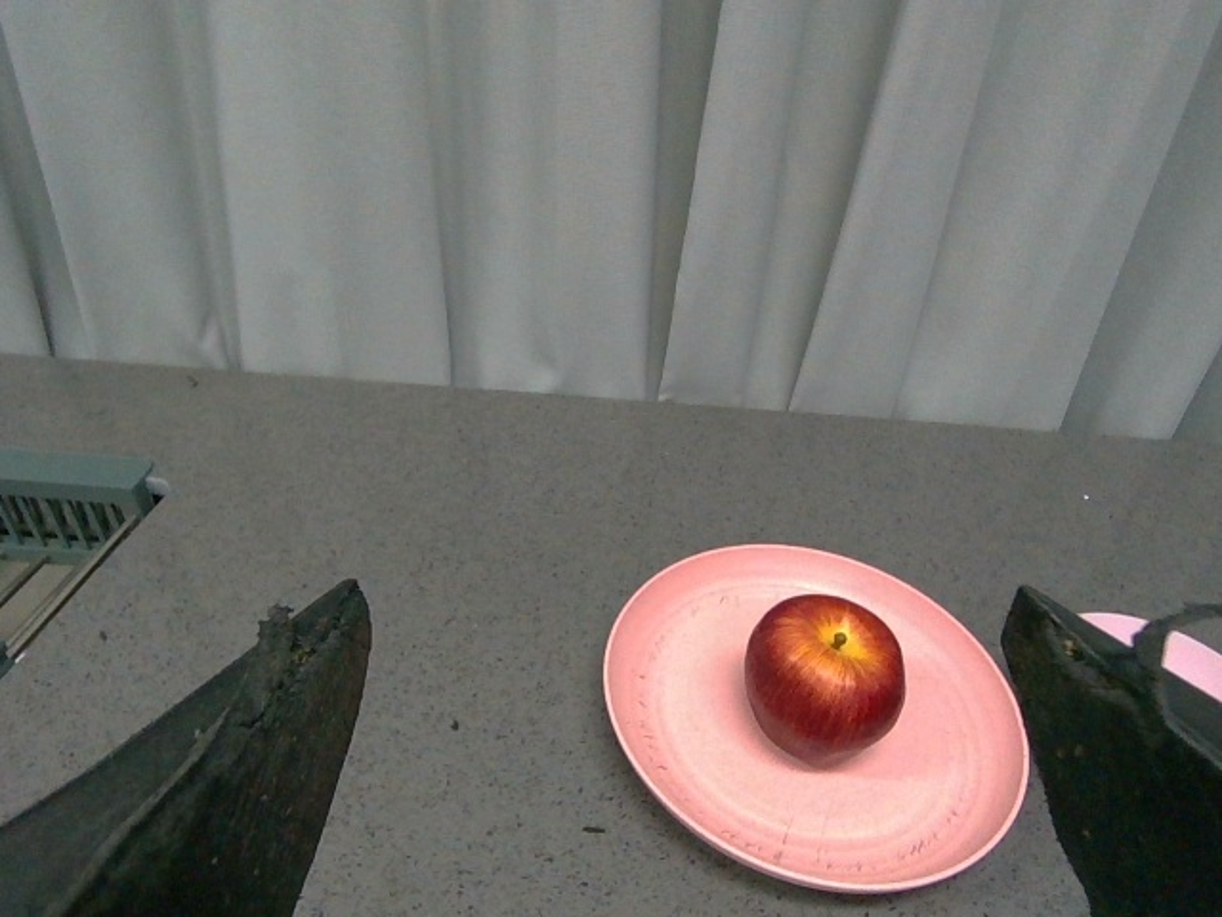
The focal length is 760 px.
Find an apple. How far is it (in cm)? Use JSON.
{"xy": [825, 660], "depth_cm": 36.9}
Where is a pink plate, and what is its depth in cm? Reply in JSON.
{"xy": [902, 816], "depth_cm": 37.6}
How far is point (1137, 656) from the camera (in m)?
0.084
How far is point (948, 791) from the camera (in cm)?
38.6
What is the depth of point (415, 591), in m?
0.501
